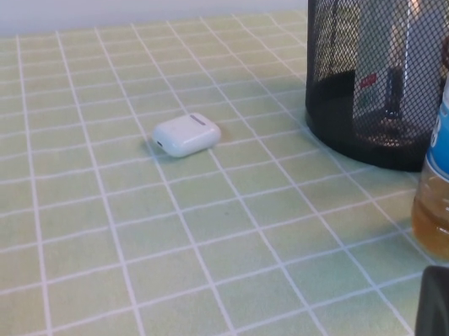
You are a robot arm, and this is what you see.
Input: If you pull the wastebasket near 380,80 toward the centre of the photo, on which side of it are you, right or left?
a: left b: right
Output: a: left
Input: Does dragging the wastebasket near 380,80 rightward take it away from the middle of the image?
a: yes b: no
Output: a: yes
